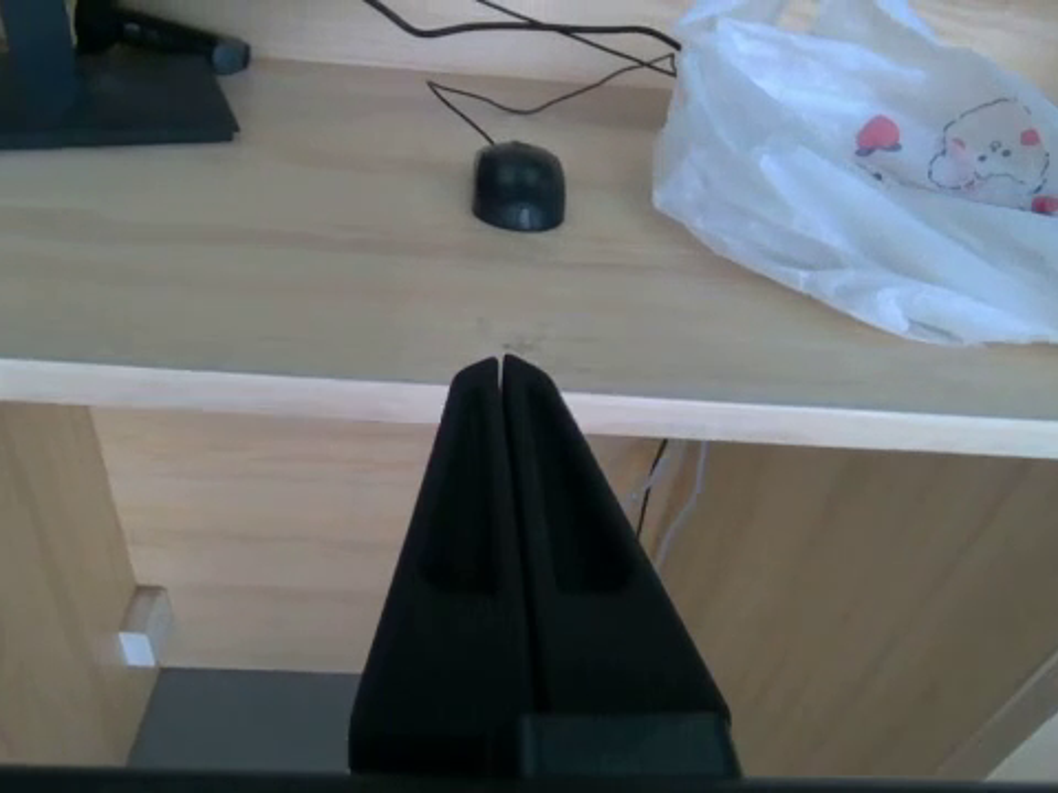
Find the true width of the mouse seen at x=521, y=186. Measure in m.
0.051
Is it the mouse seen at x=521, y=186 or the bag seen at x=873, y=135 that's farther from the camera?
bag
